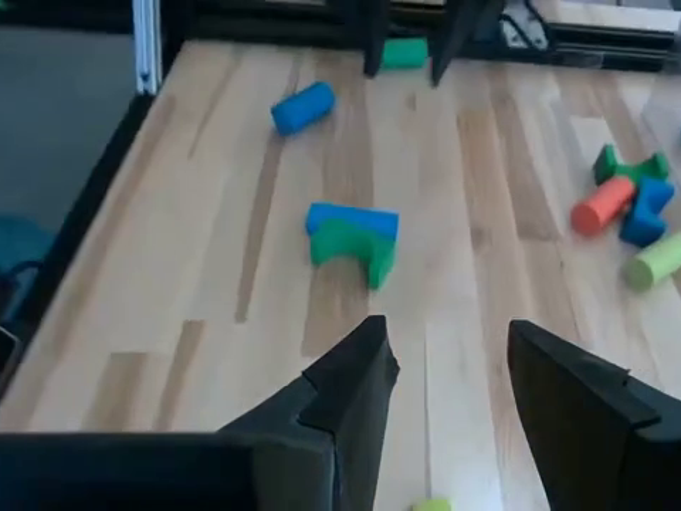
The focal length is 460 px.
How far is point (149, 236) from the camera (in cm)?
37.7
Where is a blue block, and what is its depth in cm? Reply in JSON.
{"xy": [378, 220], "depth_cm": 38.8}
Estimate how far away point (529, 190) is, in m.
0.448
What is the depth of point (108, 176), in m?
0.409
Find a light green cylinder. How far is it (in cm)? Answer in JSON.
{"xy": [671, 253], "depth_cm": 38.0}
